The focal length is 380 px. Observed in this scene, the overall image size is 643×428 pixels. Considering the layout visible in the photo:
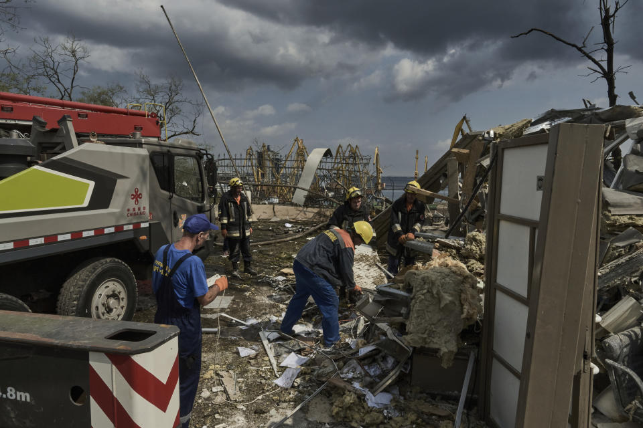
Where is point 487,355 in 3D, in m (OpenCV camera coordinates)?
(1.32, 1.12, 3.03)

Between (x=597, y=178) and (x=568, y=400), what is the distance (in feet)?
4.06

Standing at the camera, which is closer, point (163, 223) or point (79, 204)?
point (79, 204)

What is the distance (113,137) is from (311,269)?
13.0 ft

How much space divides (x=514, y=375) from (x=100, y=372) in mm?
2562

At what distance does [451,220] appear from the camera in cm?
877

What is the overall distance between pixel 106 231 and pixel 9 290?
104 cm

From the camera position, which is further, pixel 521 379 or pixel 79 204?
pixel 79 204

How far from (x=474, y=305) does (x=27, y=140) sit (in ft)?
15.2

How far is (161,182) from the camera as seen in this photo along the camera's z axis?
5.30 metres

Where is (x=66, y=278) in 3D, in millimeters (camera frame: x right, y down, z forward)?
(-2814, 714, 4230)

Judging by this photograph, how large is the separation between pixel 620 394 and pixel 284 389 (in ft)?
9.01

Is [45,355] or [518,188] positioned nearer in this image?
[45,355]

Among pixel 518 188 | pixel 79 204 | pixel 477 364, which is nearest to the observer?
pixel 518 188

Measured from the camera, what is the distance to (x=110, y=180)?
14.4ft

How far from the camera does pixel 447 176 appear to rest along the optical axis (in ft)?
31.4

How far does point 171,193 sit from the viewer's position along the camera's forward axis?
17.9 ft

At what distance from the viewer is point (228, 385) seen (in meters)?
3.81

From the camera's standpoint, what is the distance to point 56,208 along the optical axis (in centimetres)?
384

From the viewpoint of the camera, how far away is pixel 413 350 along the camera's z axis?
3.51 metres

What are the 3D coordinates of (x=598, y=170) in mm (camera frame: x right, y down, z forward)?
(1497, -233, 2070)

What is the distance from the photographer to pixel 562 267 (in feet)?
6.90

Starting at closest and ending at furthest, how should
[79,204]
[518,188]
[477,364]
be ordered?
[518,188] < [477,364] < [79,204]
